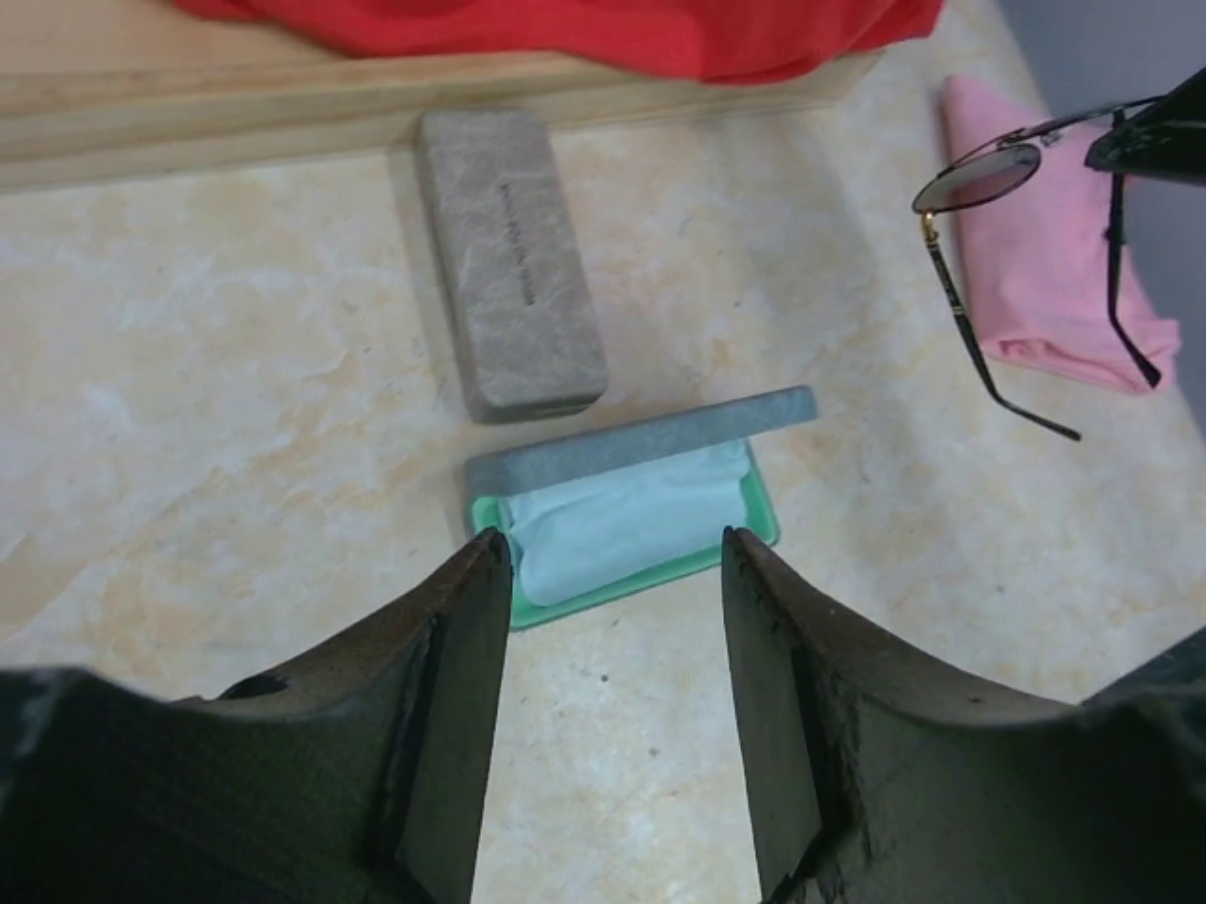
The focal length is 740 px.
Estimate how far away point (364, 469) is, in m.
0.342
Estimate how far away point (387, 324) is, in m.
0.365
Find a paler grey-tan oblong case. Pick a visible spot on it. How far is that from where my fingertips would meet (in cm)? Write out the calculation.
Where the fingertips would meet: at (617, 548), depth ≈ 14.9 cm
Paler grey-tan oblong case: at (524, 328), depth ≈ 35.4 cm
Ahead = object depth - fingertip depth = 35.4 - 14.9 = 20.5 cm
Right of the fingertips ≈ -4.3 cm
Down from the fingertips ≈ -7.9 cm
Straight-line distance = sqrt(ahead^2 + right^2 + down^2) = sqrt(20.5^2 + (-4.3)^2 + (-7.9)^2) = 22.4 cm
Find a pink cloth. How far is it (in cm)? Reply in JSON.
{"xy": [1031, 243], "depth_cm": 53.5}
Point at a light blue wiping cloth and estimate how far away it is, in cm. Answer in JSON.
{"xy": [588, 532], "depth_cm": 36.9}
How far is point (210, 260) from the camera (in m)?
0.341
